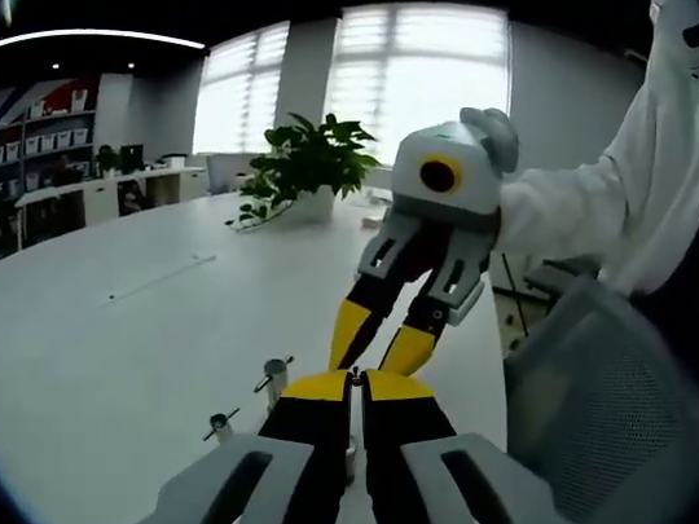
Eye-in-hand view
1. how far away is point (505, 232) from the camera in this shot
0.7 ft
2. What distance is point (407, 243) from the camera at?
0.6 ft
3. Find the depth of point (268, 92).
9.2 ft
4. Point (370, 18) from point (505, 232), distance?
10.1 ft
